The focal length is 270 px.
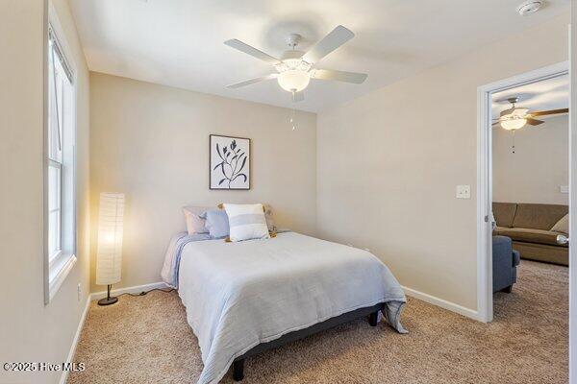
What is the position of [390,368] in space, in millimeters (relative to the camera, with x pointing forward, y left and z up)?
(1783, -668, -1152)

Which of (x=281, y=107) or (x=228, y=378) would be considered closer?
(x=228, y=378)

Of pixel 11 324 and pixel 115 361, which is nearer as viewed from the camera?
pixel 11 324

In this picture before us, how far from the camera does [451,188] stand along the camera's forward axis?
105 inches

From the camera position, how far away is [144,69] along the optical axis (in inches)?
111

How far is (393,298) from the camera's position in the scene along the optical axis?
2209 millimetres

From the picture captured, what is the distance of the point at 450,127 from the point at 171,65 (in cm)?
281

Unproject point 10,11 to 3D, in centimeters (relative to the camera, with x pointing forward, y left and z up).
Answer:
(92, 94, 61)

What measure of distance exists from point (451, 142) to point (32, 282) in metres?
3.16

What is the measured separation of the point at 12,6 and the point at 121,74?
2.25 meters

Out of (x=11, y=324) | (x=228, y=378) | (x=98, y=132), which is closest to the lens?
(x=11, y=324)

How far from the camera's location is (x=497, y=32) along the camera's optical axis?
7.14 feet

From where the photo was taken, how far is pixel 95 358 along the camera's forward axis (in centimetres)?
186

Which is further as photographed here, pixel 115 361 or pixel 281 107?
pixel 281 107

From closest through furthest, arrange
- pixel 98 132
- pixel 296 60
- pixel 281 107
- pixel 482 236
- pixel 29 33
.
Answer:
pixel 29 33
pixel 296 60
pixel 482 236
pixel 98 132
pixel 281 107

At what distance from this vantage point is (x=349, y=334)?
219cm

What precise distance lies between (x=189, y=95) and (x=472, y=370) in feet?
12.2

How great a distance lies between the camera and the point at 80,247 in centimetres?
219

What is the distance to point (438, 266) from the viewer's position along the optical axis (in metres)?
2.77

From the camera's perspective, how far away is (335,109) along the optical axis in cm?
403

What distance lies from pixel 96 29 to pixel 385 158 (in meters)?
3.04

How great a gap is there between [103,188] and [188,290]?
156 cm

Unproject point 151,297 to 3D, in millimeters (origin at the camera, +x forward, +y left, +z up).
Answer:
(2930, 1469, -1129)
